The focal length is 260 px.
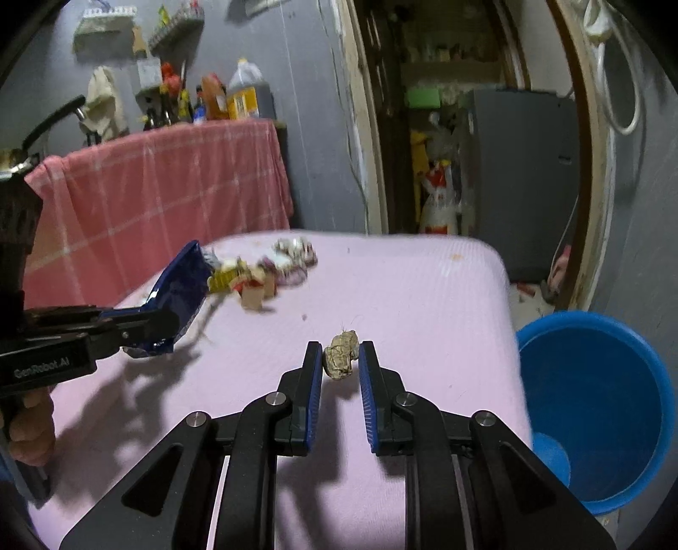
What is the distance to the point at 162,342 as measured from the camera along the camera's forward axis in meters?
0.136

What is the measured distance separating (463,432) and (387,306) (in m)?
0.133

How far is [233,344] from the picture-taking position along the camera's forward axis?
0.171 m

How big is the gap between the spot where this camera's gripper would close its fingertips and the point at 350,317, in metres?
0.063

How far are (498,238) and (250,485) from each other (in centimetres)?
115.4

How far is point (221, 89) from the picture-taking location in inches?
23.50

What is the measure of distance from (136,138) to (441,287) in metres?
0.488

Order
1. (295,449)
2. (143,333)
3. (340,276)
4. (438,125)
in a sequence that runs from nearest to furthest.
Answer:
(295,449) → (143,333) → (340,276) → (438,125)

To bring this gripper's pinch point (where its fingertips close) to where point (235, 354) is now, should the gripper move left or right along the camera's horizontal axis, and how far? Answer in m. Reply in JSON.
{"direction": "left", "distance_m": 0.069}

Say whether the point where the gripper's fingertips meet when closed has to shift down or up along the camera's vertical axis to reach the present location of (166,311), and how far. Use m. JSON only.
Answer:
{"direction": "up", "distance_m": 0.019}

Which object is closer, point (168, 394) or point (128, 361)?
point (168, 394)

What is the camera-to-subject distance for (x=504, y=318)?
162mm

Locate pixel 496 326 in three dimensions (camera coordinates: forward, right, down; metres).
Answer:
(0.152, 0.109, 0.030)

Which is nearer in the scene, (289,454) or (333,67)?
(289,454)

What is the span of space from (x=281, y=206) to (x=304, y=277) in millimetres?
474

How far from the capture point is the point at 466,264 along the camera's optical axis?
0.758 feet

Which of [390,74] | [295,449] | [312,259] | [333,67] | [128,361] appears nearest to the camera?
[295,449]

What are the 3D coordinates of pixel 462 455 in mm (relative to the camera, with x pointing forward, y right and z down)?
(61, 39, 54)

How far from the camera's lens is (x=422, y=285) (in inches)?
8.33

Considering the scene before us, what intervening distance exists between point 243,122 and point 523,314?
113.8 cm

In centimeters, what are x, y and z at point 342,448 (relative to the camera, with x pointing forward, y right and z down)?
(10.1, 0.3, 7.5)

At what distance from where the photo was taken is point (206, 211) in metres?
0.463

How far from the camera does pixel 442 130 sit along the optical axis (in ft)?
4.267

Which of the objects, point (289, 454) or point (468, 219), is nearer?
point (289, 454)

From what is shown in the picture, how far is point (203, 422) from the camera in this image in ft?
0.211

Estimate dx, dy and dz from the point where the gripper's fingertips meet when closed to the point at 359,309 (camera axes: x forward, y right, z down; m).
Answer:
(0.068, 0.017, -0.016)

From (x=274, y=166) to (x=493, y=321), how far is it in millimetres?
641
